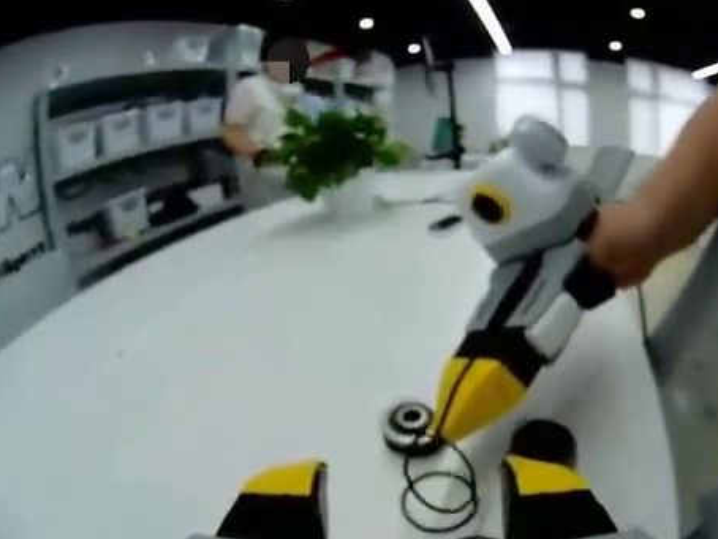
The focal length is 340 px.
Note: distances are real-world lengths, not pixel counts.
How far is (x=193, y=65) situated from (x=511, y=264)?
2.483 m

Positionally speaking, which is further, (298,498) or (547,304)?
(547,304)

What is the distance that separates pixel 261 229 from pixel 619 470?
3.107 ft

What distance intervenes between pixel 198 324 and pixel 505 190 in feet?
1.335

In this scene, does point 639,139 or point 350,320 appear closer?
point 350,320

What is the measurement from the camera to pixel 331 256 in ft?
1.966

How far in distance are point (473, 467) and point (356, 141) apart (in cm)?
72.0

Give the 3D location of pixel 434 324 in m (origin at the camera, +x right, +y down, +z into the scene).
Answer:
(0.077, 0.057, 0.337)

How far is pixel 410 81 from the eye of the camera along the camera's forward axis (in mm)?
4454

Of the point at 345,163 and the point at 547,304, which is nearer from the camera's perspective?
the point at 547,304

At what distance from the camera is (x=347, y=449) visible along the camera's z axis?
204 mm

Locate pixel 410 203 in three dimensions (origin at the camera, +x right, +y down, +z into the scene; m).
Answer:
(0.149, -0.199, 0.980)

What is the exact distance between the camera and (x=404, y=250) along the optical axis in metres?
0.577

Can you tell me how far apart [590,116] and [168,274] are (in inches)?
195.98

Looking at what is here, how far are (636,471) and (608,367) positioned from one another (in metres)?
0.114

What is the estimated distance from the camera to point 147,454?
0.687ft

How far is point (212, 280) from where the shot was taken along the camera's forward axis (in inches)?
23.10

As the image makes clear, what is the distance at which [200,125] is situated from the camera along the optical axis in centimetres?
199.0

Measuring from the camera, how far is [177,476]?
0.621ft

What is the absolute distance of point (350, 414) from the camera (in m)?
0.236

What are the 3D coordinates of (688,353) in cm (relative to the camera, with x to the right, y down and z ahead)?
(29.6, 6.7, 18.6)

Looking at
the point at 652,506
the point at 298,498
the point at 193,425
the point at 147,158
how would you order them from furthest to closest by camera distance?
the point at 147,158
the point at 193,425
the point at 652,506
the point at 298,498

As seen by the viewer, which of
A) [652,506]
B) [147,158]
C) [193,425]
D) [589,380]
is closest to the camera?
[652,506]
